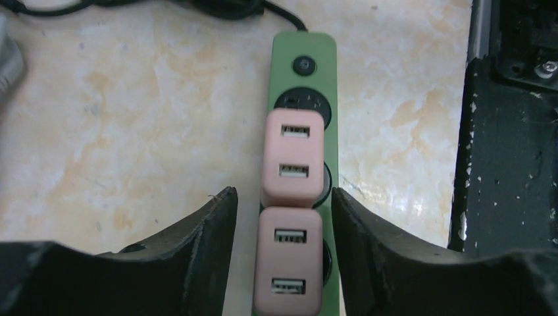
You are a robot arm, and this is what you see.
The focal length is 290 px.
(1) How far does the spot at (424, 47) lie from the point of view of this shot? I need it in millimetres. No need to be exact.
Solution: 239
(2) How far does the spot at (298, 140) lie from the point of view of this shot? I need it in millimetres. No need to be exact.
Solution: 121
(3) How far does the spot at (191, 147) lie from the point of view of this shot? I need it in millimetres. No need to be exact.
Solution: 201
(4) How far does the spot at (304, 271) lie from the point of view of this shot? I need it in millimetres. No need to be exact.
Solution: 104
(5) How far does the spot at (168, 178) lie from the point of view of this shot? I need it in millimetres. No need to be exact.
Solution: 194
